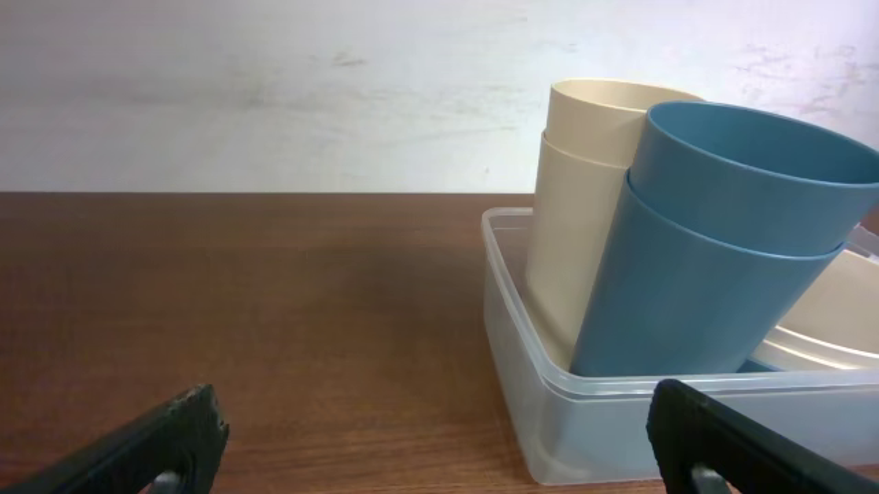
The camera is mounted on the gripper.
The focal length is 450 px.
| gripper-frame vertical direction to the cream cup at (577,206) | down |
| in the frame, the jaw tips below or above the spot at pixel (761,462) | above |
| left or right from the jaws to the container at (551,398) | right |
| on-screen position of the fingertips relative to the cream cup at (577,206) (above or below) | below |
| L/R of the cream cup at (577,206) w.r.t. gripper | right |
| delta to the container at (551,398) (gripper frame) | right 5.4 cm, down 9.0 cm, forward 9.2 cm |
